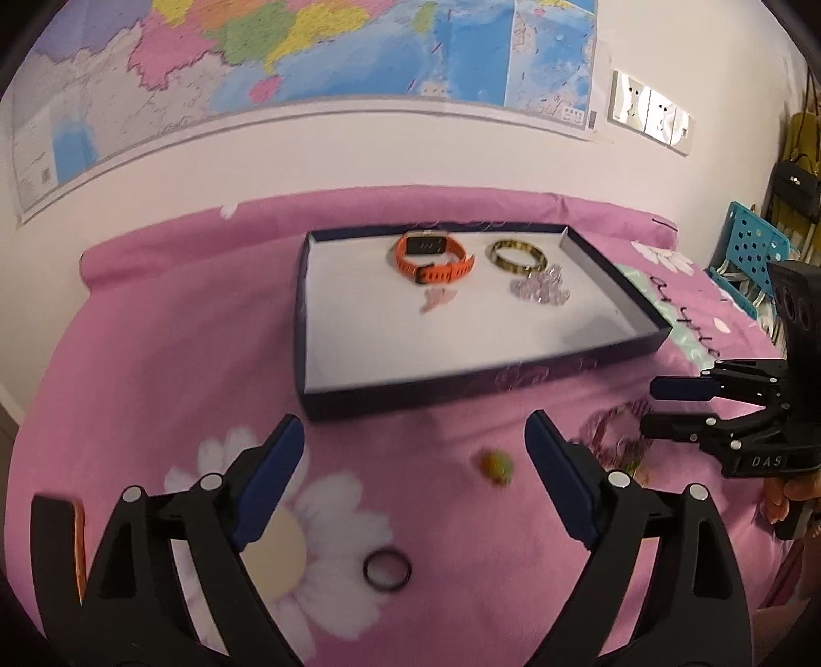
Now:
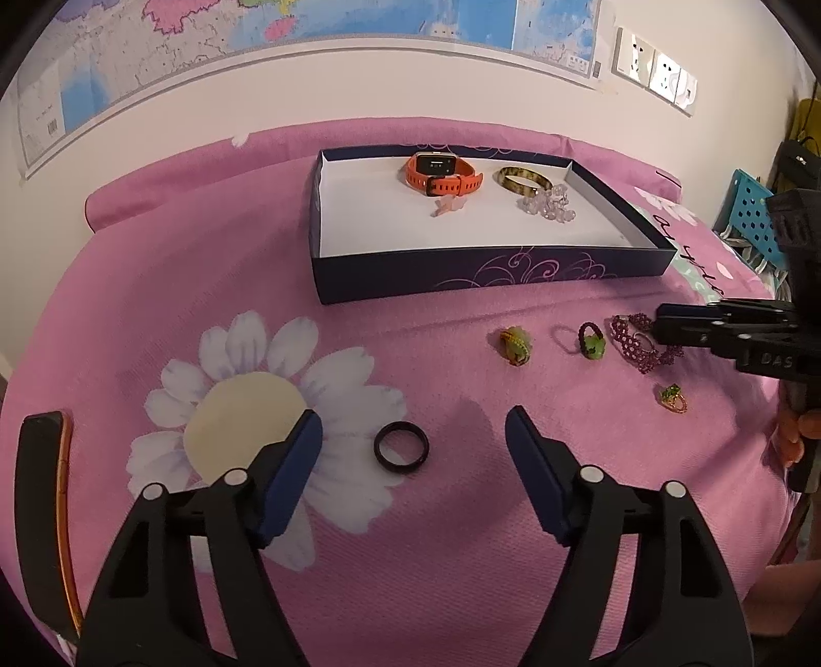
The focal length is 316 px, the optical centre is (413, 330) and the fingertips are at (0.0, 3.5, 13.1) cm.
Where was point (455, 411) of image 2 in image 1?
[437, 534]
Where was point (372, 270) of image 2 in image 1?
[357, 400]
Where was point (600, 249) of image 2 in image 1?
[593, 349]
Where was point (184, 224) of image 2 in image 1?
[175, 308]
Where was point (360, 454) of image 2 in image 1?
[351, 574]
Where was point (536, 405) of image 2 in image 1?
[515, 523]
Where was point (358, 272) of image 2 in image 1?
[344, 397]
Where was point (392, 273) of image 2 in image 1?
[377, 400]
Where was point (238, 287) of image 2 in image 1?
[230, 395]
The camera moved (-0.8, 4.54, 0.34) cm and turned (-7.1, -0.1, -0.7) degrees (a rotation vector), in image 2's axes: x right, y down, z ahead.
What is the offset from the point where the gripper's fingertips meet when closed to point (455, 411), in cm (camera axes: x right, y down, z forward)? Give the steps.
In image 1: (437, 534)
Lens distortion: too large to triangulate
Depth by eye ≈ 13.5 cm
Right of the camera = (x - centre x) × depth / focal length = (455 - 413) × 13.5 / 316 = 1.8 cm
Down from the camera = (y - centre y) × depth / focal length = (411 - 330) × 13.5 / 316 = 3.5 cm
From the fingertips = (right, down, depth) - fingertips = (1.8, 3.5, 13.5) - (0.0, 3.5, 13.1) = (1.8, 0.0, 0.4) cm
Is that point where the fingertips would close? yes
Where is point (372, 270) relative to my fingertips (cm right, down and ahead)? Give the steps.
In image 1: (357, 400)
Lens distortion: small
With the camera's turn undone = (357, 400) rotated by (7.1, 0.1, 0.7) degrees = (358, 359)
Shift in y = 359 - 270 = 89 px
Pixels from centre = 359 - 330 = 29 px
Depth = (focal length × move down - pixels from centre × move ahead) / shift = (316 × 4.54 - 29 × 0.34) / 89 = (1434.64 - 9.86) / 89 = 1424.78 / 89 = 16.0 cm
Right of the camera = (x - centre x) × depth / focal length = (372 - 413) × 16.0 / 316 = -2.1 cm
Down from the camera = (y - centre y) × depth / focal length = (270 - 330) × 16.0 / 316 = -3.0 cm
From the fingertips = (right, down, depth) - fingertips = (-2.1, -3.0, 16.0) - (0.0, 3.5, 13.1) = (-2.1, -6.5, 2.9) cm
Is that point where the fingertips would close? no
